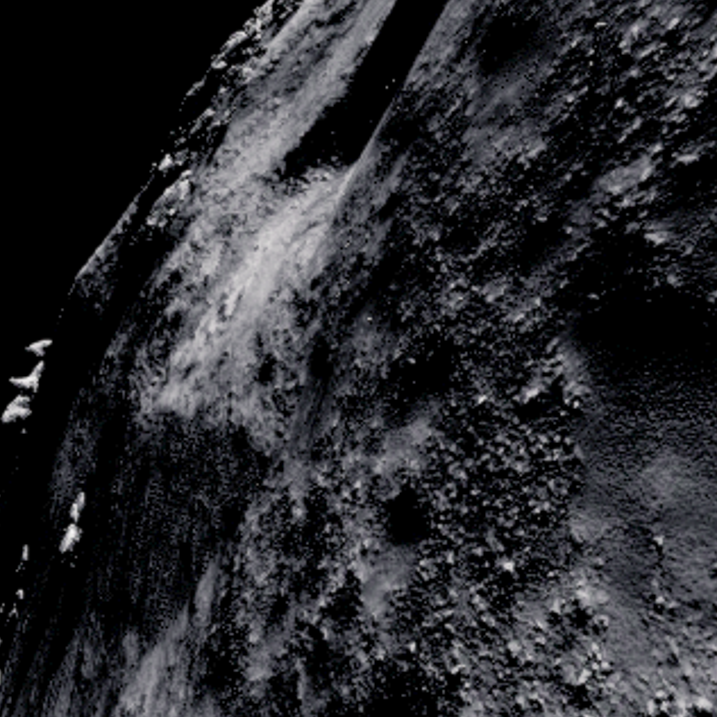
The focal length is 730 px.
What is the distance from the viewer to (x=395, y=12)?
15952 millimetres

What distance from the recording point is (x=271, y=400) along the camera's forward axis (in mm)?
10042

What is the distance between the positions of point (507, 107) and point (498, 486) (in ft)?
10.5

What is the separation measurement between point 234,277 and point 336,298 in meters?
10.9

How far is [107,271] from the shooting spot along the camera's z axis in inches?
1516

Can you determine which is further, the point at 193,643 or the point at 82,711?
the point at 82,711

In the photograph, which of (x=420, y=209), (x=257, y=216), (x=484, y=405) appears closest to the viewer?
(x=484, y=405)

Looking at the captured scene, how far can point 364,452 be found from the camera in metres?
6.22

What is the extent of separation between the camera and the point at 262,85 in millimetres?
30339

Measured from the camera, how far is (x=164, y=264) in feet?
95.3

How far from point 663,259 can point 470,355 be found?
1.85m

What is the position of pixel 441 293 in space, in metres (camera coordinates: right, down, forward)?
(0.67, -0.54, 5.72)

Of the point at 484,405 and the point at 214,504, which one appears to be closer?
the point at 484,405

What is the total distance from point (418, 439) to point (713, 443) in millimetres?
2765

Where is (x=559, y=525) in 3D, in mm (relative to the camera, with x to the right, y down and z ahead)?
(933, 736, 3427)

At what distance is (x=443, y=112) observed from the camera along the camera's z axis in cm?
739

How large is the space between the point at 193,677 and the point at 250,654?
6.08 feet

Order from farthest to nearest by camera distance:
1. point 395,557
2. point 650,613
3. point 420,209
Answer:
1. point 420,209
2. point 395,557
3. point 650,613

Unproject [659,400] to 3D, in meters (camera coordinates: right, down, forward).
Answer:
(1.27, 0.17, 2.99)

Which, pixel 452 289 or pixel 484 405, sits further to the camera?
pixel 452 289

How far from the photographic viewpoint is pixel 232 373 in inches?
497

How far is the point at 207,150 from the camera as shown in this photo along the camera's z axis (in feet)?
107

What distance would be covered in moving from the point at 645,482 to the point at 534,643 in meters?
0.91
